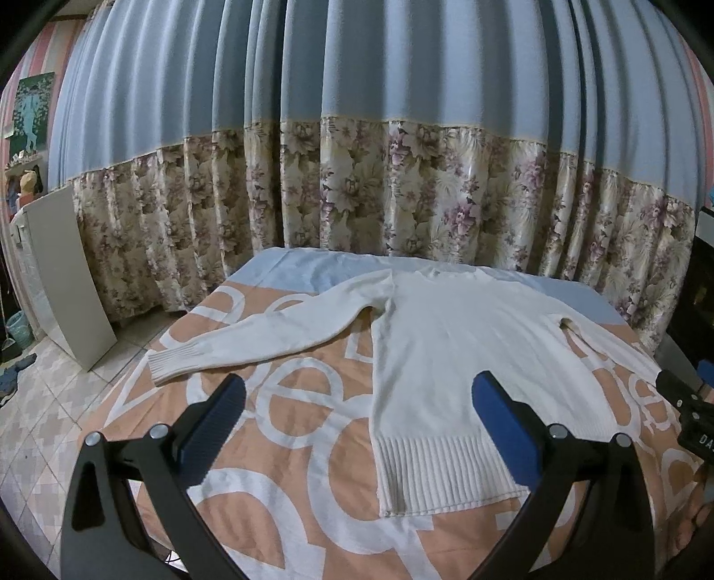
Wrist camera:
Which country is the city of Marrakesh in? Marrakesh is in Morocco.
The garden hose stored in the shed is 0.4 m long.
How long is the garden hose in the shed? 0.4 m
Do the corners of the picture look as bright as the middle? No, the corners are dark while the middle is well lit.
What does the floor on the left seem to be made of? Patterned tiles
i need the depth for the spot at (506, 137) 693 mm
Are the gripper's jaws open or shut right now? The gripper is open, with a wide gap between its two jaws.
